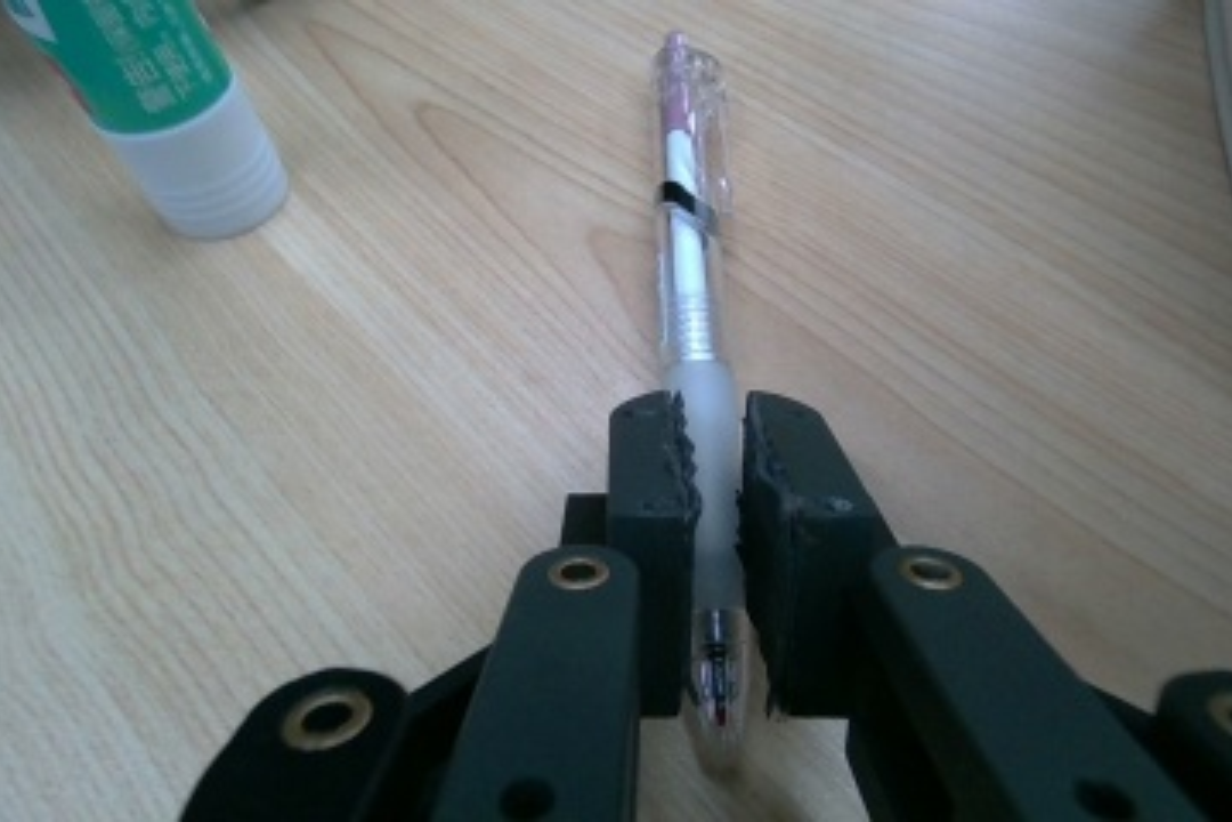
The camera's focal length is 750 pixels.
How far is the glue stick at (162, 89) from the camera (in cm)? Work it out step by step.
True span ≈ 2.5 cm
Edge pixels: (100, 136), (218, 48)
Apparent span = √((218 − 100)² + (136 − 48)²) = 147 px
Distance from the camera = focal length × true span / apparent span = 750 × 2.5 / 147 = 12.8 cm
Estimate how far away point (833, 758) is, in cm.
9.2
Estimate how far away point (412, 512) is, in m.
0.116
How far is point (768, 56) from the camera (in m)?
0.176
